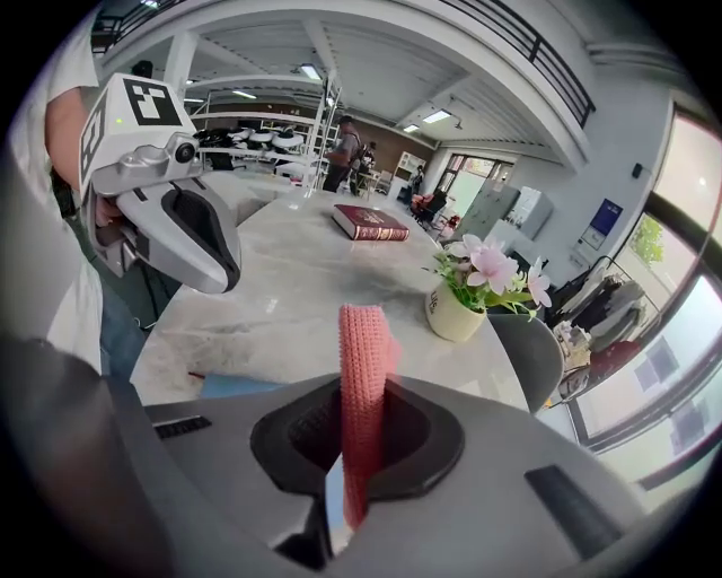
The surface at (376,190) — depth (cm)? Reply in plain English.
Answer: Looking through the camera, the surface at (376,190) is about 528 cm away.
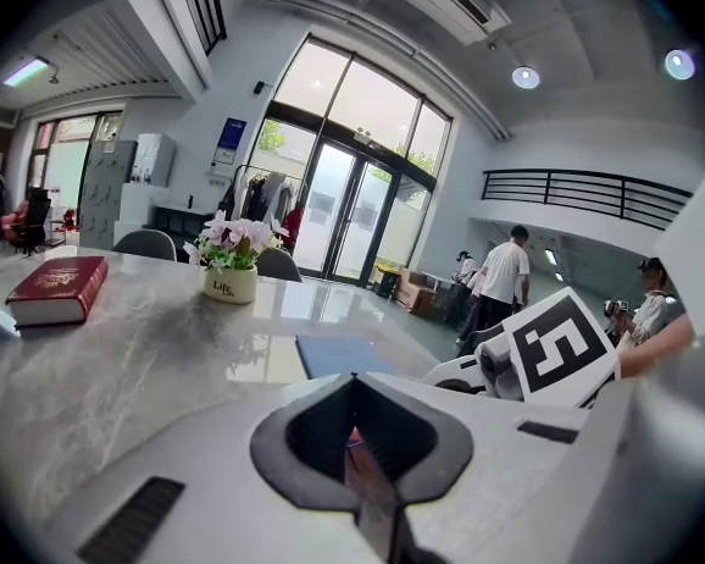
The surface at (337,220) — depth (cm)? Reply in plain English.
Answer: Looking through the camera, the surface at (337,220) is about 323 cm away.
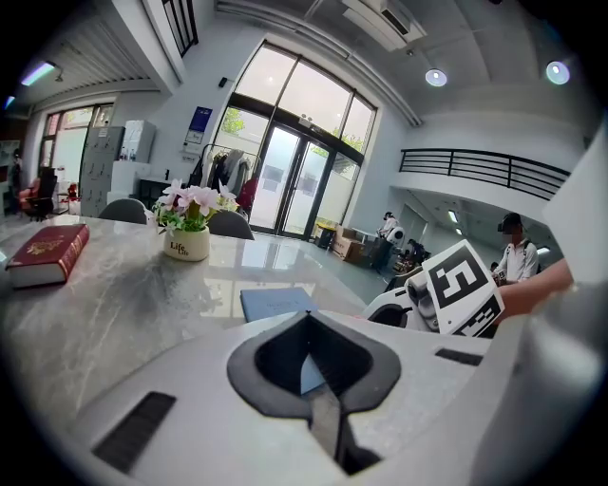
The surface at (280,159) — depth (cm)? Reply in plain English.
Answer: Looking through the camera, the surface at (280,159) is about 287 cm away.
